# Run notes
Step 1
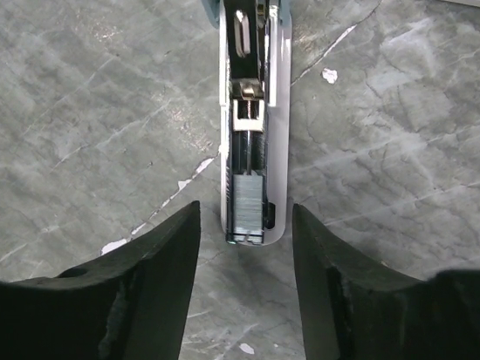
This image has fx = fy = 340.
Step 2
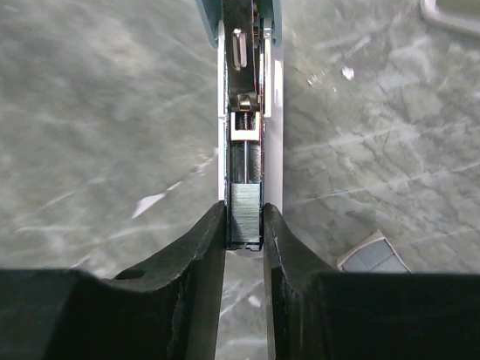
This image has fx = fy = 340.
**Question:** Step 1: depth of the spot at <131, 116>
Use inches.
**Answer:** 6.5 inches

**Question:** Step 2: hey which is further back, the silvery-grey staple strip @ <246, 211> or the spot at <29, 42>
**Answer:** The spot at <29, 42>

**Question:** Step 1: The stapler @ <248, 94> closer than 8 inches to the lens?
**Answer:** Yes

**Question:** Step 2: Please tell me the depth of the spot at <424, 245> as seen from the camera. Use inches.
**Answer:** 7.3 inches

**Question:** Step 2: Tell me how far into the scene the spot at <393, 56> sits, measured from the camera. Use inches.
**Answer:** 7.0 inches

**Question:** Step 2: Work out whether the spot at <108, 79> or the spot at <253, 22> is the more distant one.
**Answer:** The spot at <108, 79>

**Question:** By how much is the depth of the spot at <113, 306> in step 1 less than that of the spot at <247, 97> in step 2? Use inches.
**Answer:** 2.8 inches

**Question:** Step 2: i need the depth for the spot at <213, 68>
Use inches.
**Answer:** 7.7 inches

